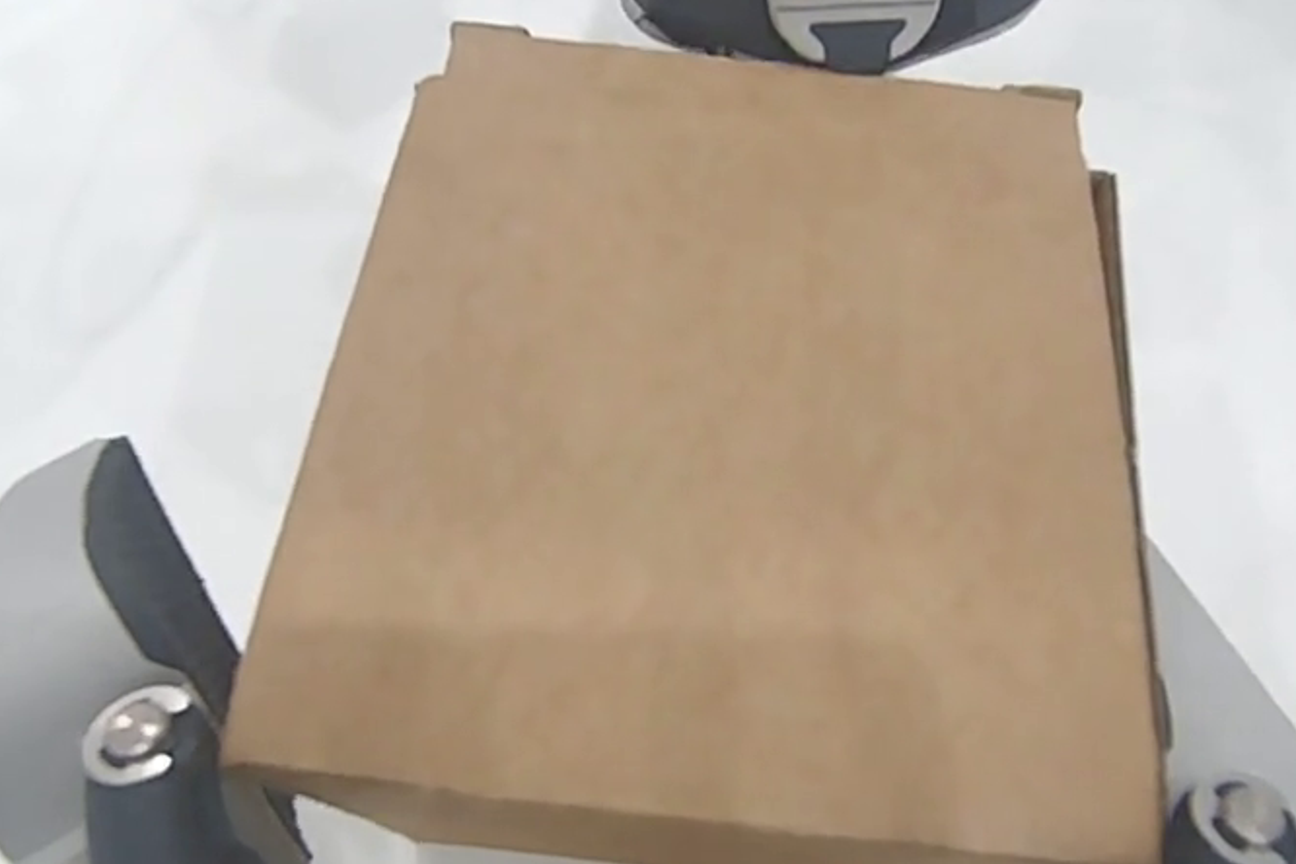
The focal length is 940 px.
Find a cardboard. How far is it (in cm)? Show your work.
Location: (711, 516)
Edge pixels: (316, 418), (1136, 511)
Size in the image = √((1136 - 316)² + (511 - 418)²) = 825 px
Real size ≈ 8.2 cm
Distance = focal length · real size / size in the image = 940 · 8.2 / 825 = 9.3 cm
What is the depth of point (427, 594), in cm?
8.5
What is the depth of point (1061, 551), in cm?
8.9
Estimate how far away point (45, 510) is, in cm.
9.0
